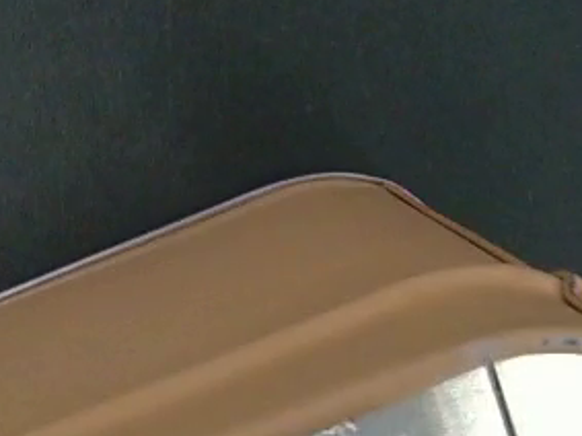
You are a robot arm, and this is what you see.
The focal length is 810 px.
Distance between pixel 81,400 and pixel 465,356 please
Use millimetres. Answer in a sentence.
Pixel 81,400 and pixel 465,356 sit about 36mm from each other.

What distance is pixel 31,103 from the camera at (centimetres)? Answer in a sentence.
Pixel 31,103 is at a depth of 10.6cm.

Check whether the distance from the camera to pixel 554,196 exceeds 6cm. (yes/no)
Yes.

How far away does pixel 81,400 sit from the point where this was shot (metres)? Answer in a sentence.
The distance between the lens and pixel 81,400 is 0.077m.

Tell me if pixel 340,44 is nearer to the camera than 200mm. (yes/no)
Yes.

